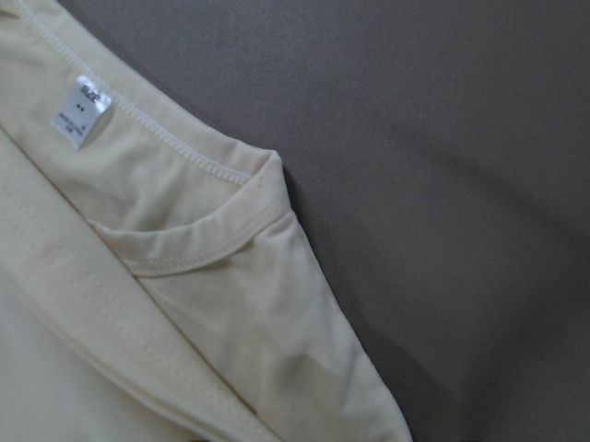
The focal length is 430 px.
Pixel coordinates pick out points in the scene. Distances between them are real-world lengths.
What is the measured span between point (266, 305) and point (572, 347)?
10.7cm

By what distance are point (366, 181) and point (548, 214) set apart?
0.064 m

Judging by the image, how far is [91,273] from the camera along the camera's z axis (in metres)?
0.166

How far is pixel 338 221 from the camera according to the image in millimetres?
162

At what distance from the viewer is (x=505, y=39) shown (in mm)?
156

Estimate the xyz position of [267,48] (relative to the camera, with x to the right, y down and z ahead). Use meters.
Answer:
(-0.011, -0.069, 0.171)

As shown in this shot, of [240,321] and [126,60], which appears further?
[126,60]

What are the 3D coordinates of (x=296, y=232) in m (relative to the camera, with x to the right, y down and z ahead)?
(0.000, 0.005, 0.159)

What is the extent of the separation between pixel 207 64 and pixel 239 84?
0.053 feet

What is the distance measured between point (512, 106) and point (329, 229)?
0.080m

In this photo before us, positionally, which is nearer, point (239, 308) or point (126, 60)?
point (239, 308)

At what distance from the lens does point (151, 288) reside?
170mm

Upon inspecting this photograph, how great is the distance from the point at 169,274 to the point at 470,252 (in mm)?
114

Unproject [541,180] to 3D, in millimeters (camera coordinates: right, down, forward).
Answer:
(87, -14, 151)

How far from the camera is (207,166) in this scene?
0.557 feet

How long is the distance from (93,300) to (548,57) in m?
0.191

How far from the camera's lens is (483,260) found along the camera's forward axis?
152mm

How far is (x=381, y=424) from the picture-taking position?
0.150 meters

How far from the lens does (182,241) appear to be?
0.554 ft

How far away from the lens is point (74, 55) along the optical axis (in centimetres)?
18.5
